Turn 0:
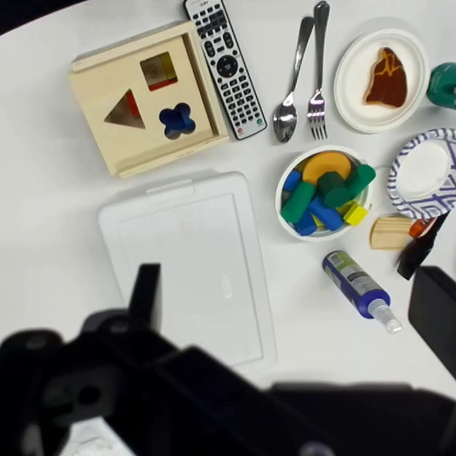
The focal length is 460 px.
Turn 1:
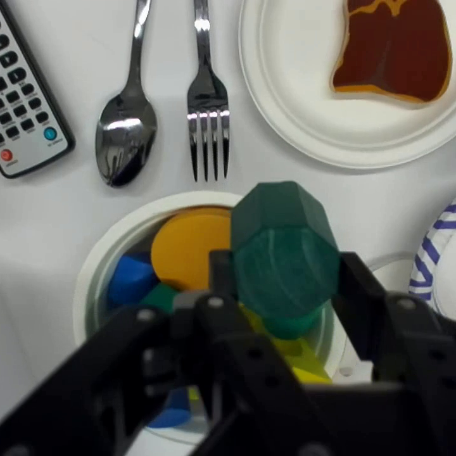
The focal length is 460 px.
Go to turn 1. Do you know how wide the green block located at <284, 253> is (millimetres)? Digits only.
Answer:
35
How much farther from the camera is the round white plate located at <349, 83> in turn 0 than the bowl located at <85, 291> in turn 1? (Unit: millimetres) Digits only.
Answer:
433
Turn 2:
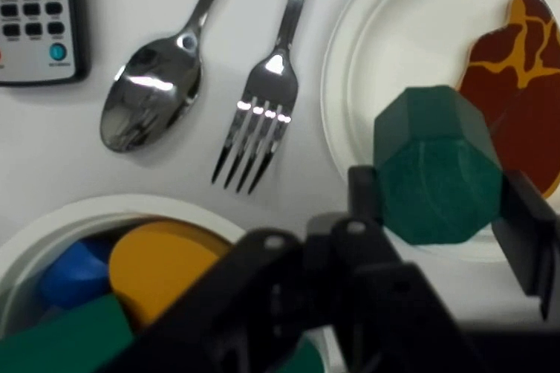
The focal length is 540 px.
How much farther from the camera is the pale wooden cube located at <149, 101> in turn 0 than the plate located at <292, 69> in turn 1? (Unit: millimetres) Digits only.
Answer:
281
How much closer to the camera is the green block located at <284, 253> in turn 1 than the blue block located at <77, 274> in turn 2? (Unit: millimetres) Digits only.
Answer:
78
